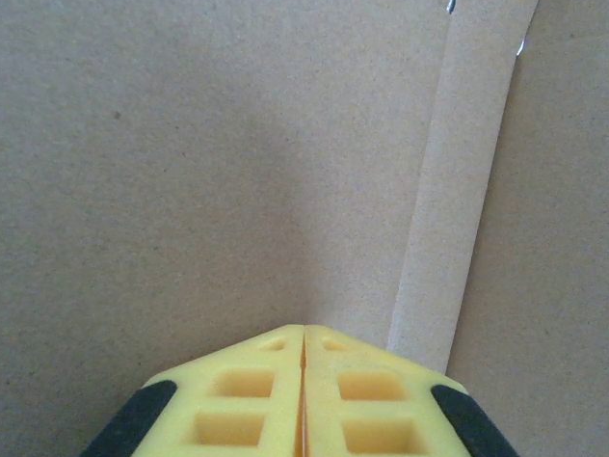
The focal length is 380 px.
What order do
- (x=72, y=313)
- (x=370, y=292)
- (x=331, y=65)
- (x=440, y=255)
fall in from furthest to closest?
1. (x=440, y=255)
2. (x=370, y=292)
3. (x=331, y=65)
4. (x=72, y=313)

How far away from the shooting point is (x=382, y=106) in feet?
0.322

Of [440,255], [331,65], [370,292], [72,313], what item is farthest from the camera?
[440,255]

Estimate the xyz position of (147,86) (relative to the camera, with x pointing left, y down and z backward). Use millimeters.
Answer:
(26, -23, -62)

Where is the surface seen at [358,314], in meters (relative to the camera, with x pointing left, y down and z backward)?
(-0.016, 0.025, -0.108)

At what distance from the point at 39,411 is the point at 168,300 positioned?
0.086 feet

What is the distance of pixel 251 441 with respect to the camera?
0.060m

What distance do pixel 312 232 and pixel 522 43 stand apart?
0.113 meters

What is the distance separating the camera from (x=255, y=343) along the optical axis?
3.12 inches

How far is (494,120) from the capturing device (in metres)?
0.136

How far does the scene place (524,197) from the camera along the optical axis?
12.8cm

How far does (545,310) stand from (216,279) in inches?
4.12

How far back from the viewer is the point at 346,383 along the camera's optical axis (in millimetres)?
71

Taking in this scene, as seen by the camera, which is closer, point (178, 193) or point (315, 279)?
point (178, 193)

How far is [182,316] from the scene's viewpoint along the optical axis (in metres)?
0.073

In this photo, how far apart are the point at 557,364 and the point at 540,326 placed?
0.012 m

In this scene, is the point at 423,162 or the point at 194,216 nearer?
the point at 194,216

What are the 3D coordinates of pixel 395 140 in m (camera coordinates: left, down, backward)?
(-0.025, -0.024, -0.104)

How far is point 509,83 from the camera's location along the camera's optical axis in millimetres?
137

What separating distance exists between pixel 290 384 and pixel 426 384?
0.023 m

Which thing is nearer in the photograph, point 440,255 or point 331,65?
point 331,65

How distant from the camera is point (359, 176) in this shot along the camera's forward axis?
3.85 inches
